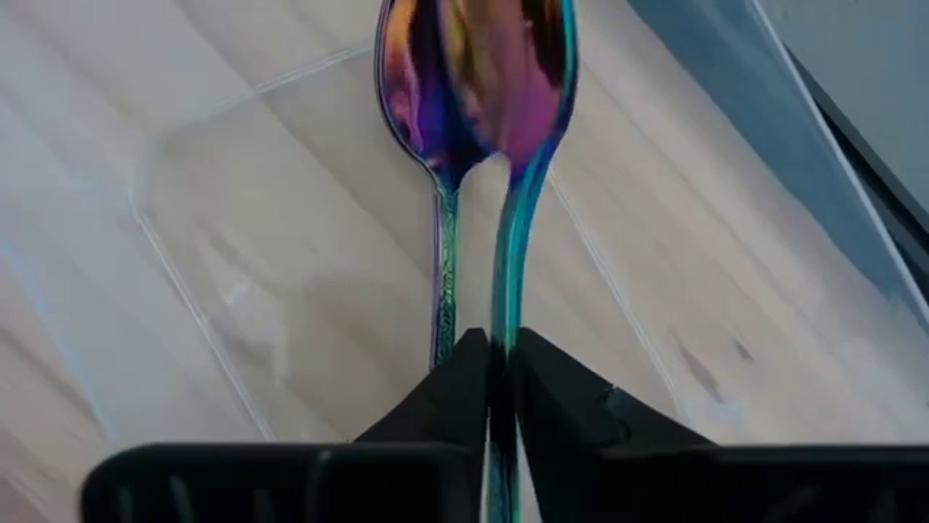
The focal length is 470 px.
Distance, please: fingertips to the spoon at <417, 103>. Roughly is fine. 6cm
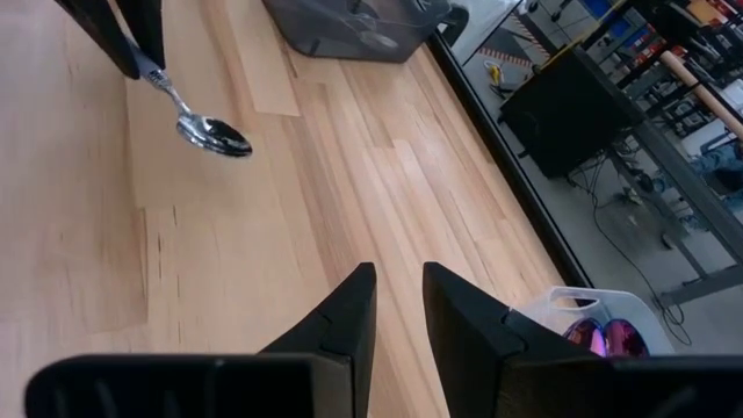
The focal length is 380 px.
Distance, please: fingertips to the silver spoon at <204, 131>. Roughly is fine. 17cm
